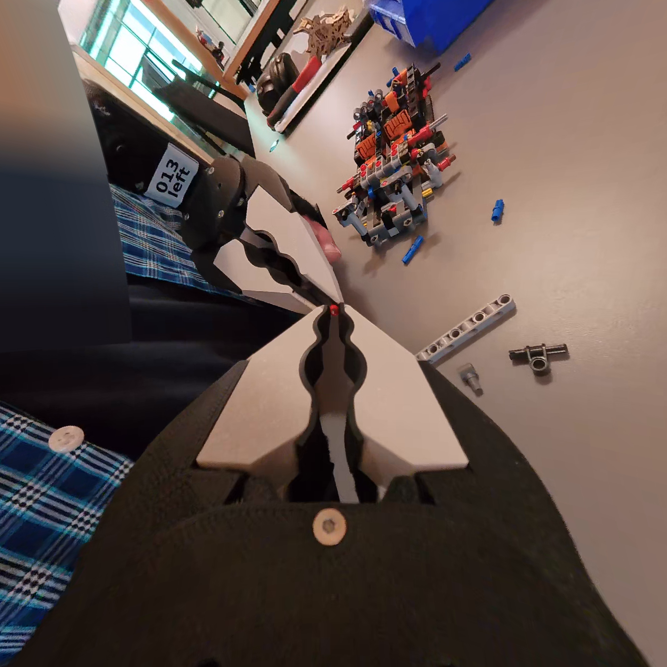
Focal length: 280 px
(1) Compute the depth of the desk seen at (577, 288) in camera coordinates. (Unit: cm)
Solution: 14.4 centimeters or so.
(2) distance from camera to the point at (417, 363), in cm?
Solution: Approximately 9.4 centimeters.
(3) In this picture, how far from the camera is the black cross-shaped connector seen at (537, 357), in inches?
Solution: Its depth is about 5.4 inches.
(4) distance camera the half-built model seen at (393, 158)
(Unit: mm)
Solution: 242 millimeters.
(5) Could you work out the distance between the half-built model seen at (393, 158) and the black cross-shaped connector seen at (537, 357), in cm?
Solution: Approximately 19.9 centimeters.
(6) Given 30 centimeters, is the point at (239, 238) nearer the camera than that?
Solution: yes
